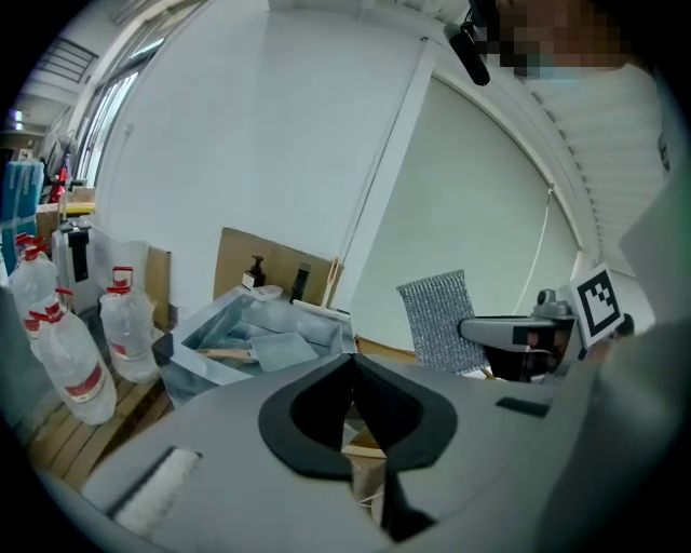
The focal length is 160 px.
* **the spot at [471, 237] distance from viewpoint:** 34.6 inches
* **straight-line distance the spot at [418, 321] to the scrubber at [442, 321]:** 1.1 inches
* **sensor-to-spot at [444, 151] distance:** 29.8 inches
